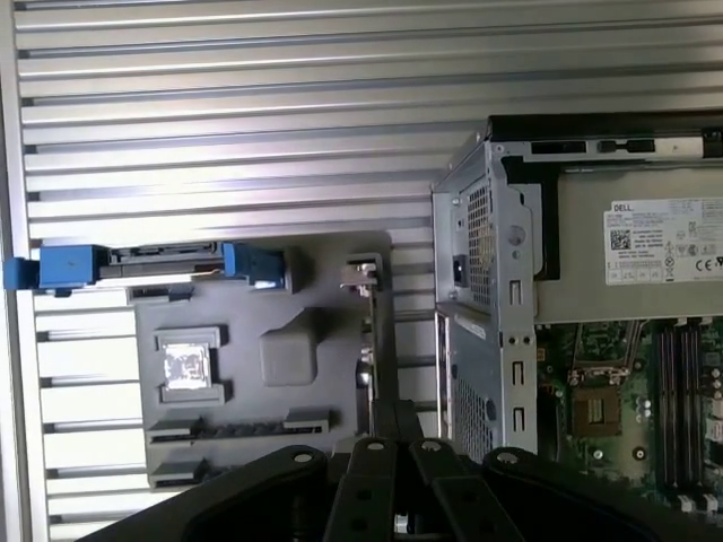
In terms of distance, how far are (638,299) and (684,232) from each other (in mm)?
41

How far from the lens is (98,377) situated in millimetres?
378

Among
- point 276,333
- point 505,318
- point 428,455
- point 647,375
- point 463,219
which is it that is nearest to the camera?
point 428,455

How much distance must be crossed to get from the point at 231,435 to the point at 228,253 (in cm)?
20.9

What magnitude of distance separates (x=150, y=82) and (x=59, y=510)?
0.375 metres

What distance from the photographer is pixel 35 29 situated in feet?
1.226

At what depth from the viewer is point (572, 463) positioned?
37.0 centimetres

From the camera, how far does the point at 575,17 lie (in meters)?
0.373

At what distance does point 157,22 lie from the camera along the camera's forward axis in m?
0.373

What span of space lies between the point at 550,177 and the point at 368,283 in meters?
0.129

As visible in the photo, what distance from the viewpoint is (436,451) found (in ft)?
0.374

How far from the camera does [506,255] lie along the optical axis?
0.684 feet

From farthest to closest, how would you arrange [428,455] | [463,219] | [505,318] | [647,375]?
[647,375]
[463,219]
[505,318]
[428,455]

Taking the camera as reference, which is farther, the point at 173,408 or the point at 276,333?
the point at 173,408

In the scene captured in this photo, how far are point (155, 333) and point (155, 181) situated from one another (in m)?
0.129

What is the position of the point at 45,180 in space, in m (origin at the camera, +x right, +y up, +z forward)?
(-0.269, 0.082, 0.376)

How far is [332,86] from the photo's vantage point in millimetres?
375

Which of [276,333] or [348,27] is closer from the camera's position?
[276,333]

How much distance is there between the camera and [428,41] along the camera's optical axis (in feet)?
1.228

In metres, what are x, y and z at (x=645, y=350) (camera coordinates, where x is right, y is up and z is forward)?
(0.237, -0.063, 0.369)

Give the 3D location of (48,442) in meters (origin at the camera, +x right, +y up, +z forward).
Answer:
(-0.270, -0.143, 0.379)

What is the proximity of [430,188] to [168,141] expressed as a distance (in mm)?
225

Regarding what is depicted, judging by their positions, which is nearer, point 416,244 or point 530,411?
point 530,411
